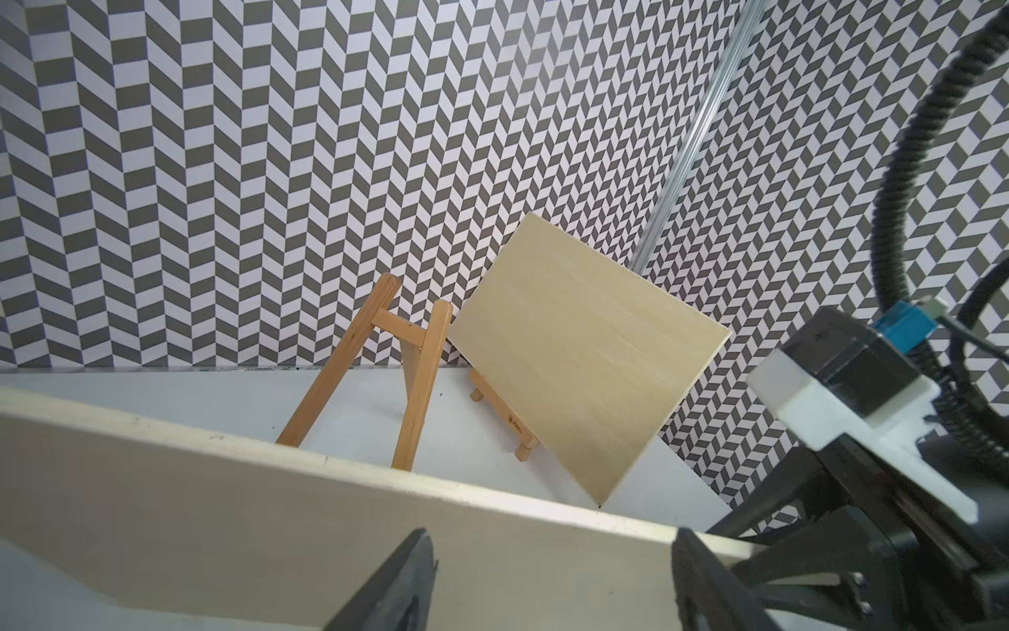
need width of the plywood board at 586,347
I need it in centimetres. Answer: About 24.4 centimetres
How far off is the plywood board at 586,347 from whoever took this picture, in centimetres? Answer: About 48.8 centimetres
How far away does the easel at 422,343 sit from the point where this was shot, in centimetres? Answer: About 34.6 centimetres
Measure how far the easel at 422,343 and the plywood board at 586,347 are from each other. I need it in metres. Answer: About 0.236 metres
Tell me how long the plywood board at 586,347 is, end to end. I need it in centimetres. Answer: About 34.5 centimetres
